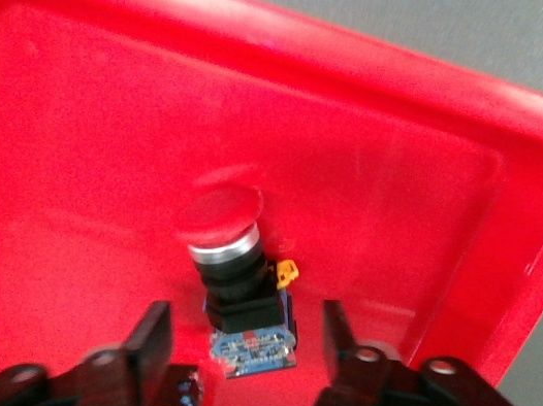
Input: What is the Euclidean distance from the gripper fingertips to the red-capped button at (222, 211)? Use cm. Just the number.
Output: 5.4
